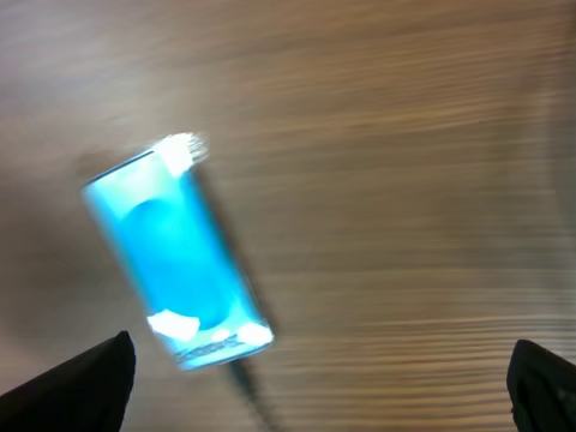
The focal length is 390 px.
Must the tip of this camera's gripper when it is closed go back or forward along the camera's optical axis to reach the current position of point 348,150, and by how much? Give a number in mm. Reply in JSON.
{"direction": "forward", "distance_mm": 131}

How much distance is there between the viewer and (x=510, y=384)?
9.0 centimetres

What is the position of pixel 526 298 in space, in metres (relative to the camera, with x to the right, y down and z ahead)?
(0.146, 0.050, 0.225)

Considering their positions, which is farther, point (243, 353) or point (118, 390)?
point (243, 353)

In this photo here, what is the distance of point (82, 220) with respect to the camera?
27.3 cm

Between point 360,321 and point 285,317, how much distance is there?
0.050 meters

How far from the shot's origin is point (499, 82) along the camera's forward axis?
20.0 centimetres

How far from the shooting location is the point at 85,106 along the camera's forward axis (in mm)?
253

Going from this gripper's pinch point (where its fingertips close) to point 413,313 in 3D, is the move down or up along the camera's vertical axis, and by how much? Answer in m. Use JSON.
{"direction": "down", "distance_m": 0.028}

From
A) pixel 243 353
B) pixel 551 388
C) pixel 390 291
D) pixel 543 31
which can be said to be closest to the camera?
pixel 551 388

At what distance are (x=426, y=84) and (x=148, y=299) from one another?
0.222m

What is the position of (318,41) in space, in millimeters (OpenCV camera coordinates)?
(17, -97, 215)

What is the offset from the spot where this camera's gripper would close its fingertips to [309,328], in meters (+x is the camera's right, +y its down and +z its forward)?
(0.006, 0.040, 0.165)

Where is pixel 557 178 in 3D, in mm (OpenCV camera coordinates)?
(152, -21, 205)

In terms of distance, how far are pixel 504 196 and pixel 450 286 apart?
0.063 m

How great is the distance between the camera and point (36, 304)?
0.980ft

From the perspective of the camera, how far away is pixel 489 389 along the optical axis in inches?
9.61

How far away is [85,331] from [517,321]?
298mm

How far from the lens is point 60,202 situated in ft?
0.897

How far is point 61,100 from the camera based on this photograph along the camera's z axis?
0.255 metres

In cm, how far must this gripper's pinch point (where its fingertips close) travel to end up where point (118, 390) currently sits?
4.7

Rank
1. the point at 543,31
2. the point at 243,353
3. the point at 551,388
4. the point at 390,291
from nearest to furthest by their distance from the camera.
the point at 551,388, the point at 543,31, the point at 390,291, the point at 243,353

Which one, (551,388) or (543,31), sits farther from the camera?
(543,31)

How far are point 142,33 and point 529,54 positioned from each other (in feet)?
0.714

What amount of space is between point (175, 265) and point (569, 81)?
0.252m

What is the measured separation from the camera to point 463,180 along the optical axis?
21.6 cm

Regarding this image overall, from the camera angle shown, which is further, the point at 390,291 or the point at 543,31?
the point at 390,291
